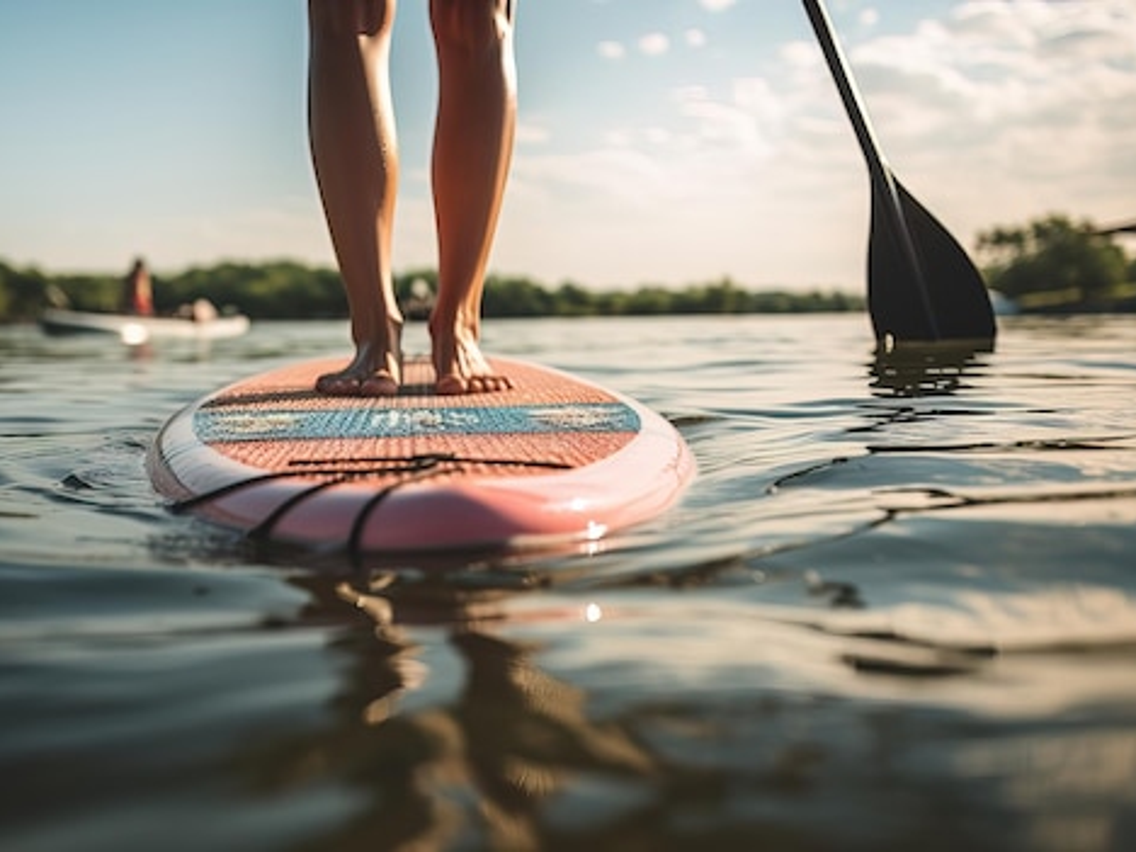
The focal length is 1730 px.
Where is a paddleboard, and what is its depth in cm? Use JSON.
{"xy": [418, 462], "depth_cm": 236.5}
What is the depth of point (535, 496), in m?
2.273
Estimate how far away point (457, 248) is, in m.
3.015
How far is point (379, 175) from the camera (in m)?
2.987
